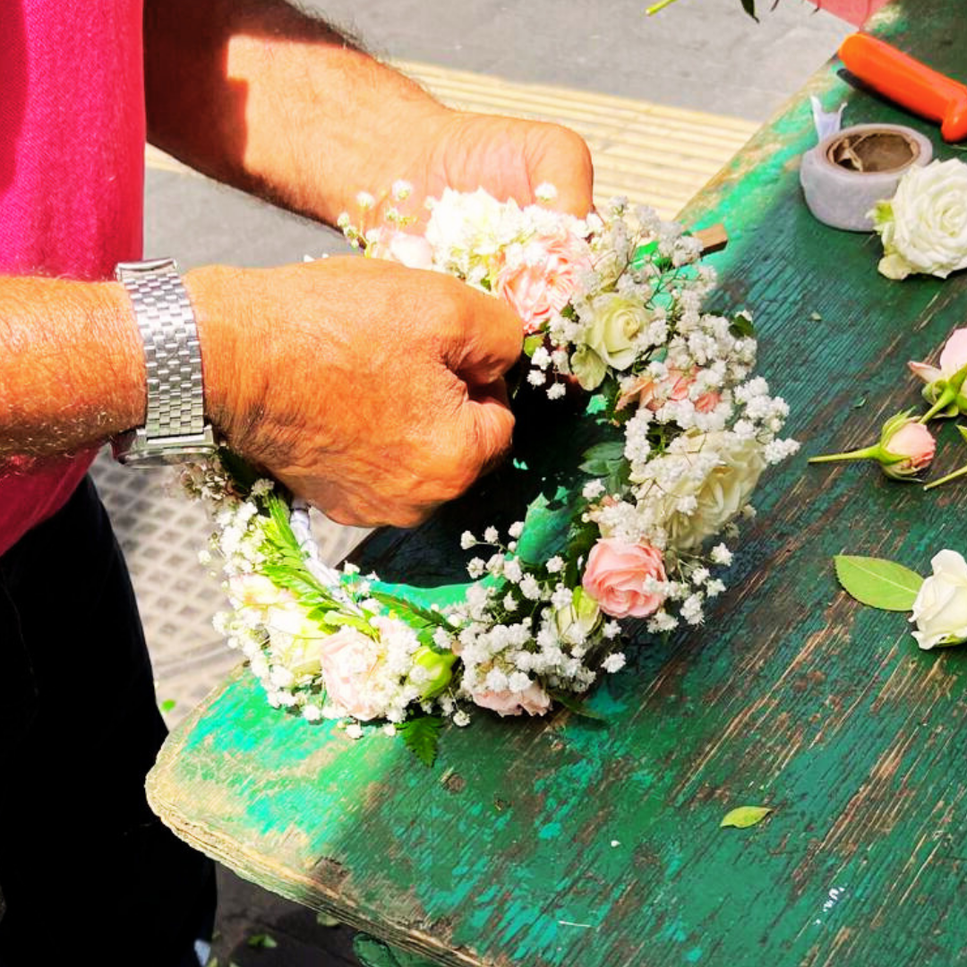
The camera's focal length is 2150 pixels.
the floral wreath_width (millimetres) ... 226
viewer distance to the white rose at pixel (707, 487) (millimetres) ... 778
longest side of the roll of floral tape (millimetres) ... 60
